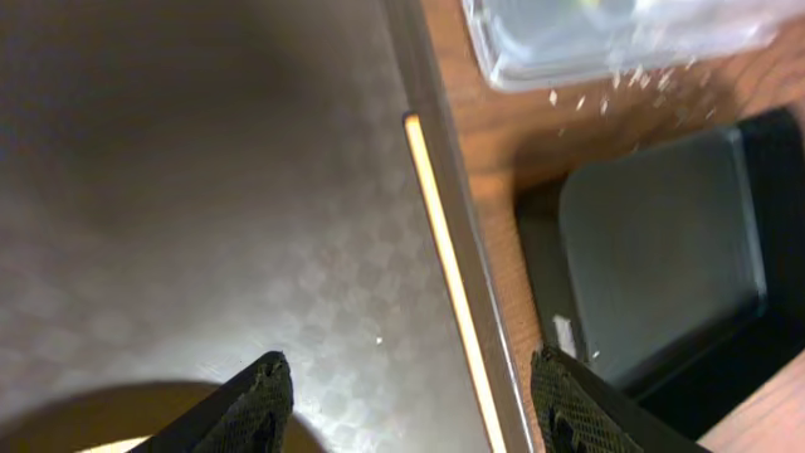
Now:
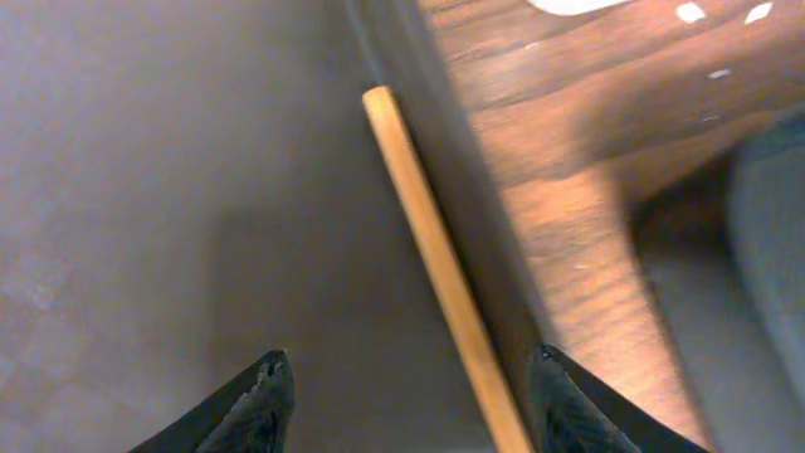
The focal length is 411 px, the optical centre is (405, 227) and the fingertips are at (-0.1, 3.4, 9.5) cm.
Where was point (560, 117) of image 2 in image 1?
[492, 143]
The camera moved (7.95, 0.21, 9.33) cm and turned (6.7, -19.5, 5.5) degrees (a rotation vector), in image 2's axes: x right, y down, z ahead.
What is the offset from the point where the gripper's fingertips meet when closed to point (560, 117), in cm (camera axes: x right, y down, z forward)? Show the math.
Same point in image 1: (492, 143)
Lens distortion: small
With the camera's turn undone = (492, 143) rotated by (-6.7, 19.5, -5.5) degrees = (645, 168)
Parallax in x = 645 - 560 = 85 px
Pixels from centre = 645 - 405 = 240 px
Depth = (focal length * move right - pixels from centre * move ahead) / parallax = (411 * 7.95 - 240 * 9.33) / 85 = (3267.45 - 2239.2) / 85 = 1028.25 / 85 = 12.1 cm
Right of the camera = (x - centre x) * depth / focal length = (560 - 405) * 12.1 / 411 = 4.6 cm
Down from the camera = (y - centre y) * depth / focal length = (117 - 227) * 12.1 / 411 = -3.2 cm
From the fingertips = (right, down, depth) - fingertips = (4.6, -3.2, 12.1) - (-0.1, 3.4, 9.5) = (4.7, -6.6, 2.6) cm
Would closing now pinch that exact spot? no
